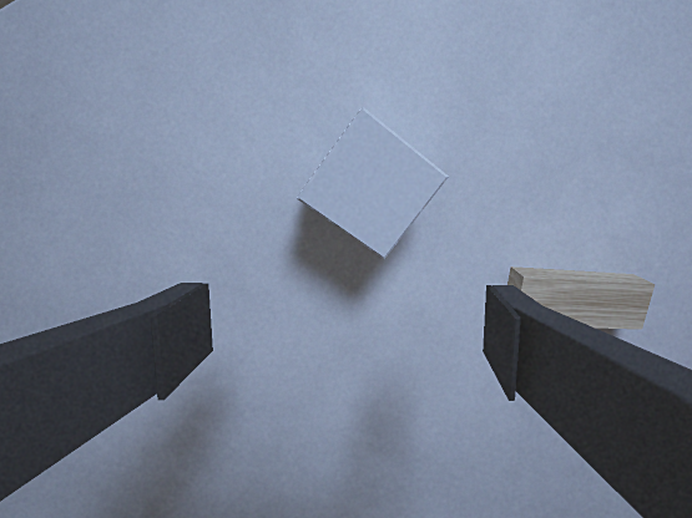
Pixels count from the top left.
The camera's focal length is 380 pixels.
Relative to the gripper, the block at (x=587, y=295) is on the right.
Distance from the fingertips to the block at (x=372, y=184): 0.061 m.
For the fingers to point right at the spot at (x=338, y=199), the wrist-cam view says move up.
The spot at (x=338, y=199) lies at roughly 0.164 m from the camera.
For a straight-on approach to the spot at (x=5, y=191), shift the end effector 0.173 m left and 0.039 m up.
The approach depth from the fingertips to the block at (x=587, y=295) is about 0.094 m.
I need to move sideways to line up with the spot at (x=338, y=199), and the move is 0.008 m left.
